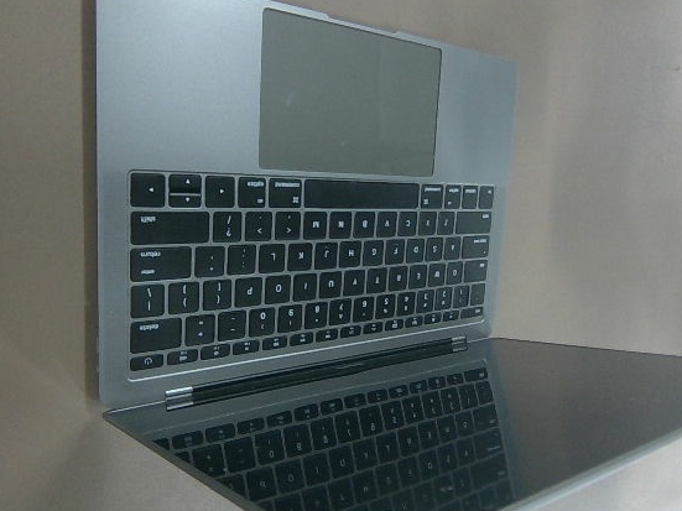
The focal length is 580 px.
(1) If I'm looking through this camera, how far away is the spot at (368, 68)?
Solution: The camera is 35.2 centimeters from the spot at (368, 68).
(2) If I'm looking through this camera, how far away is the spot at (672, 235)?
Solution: The camera is 65.1 centimeters from the spot at (672, 235).
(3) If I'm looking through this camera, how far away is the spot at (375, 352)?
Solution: The camera is 39.0 centimeters from the spot at (375, 352).
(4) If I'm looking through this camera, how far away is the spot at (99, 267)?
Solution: The camera is 27.3 centimeters from the spot at (99, 267).
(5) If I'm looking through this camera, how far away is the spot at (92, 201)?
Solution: The camera is 27.1 centimeters from the spot at (92, 201).
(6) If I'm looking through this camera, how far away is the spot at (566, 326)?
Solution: The camera is 54.4 centimeters from the spot at (566, 326).
